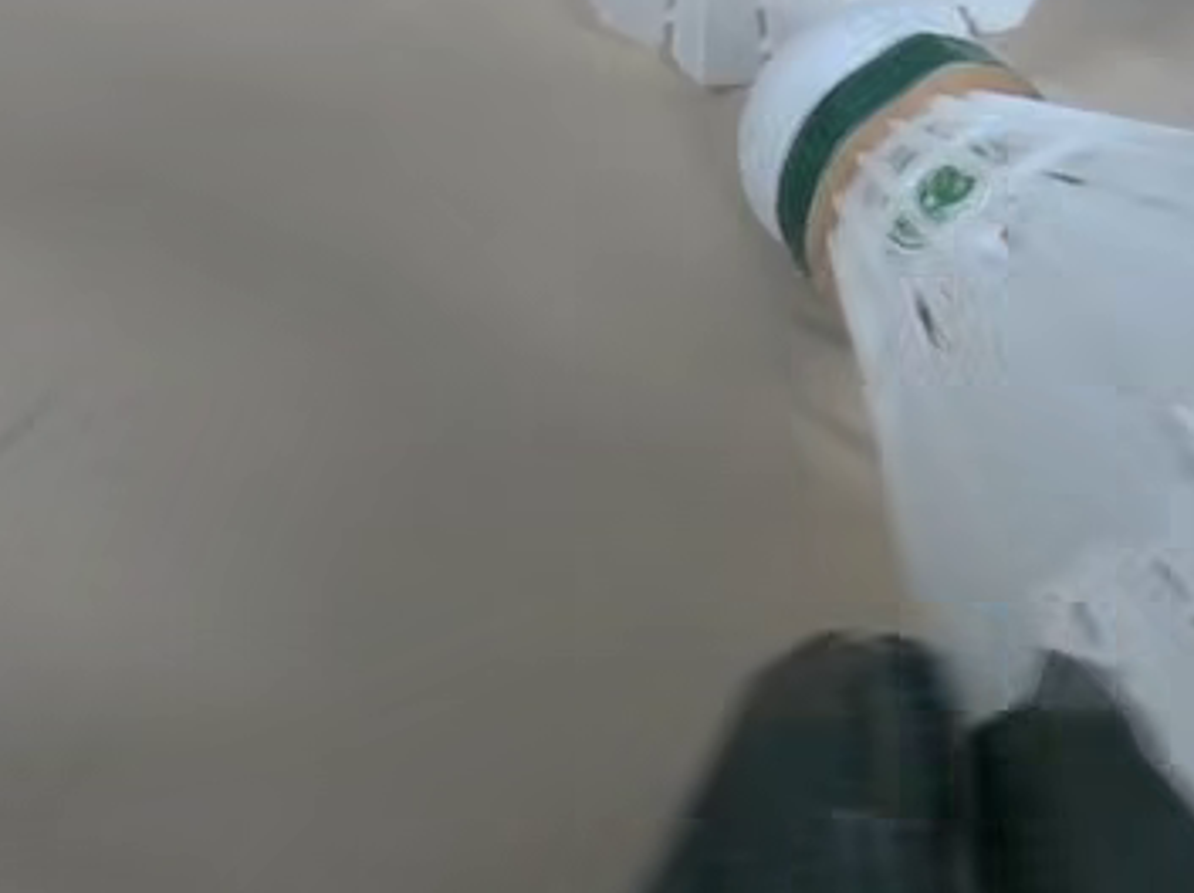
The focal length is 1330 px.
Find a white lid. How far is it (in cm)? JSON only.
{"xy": [827, 55], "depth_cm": 12.3}
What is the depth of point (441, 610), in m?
0.100
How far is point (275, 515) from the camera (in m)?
0.102
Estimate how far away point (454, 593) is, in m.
0.101
